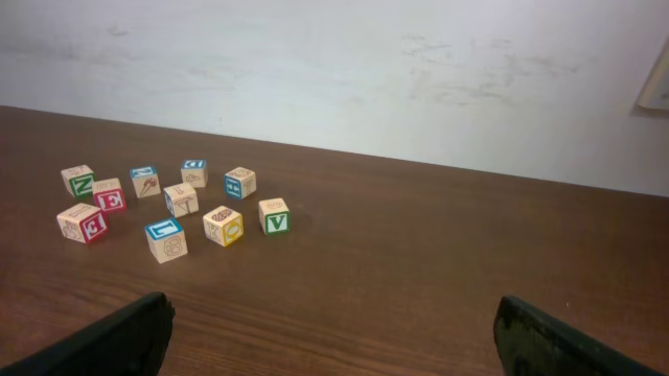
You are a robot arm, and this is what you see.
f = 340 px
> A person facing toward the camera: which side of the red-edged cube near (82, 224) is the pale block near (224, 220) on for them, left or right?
left
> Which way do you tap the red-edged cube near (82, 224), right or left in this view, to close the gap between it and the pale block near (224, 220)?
right
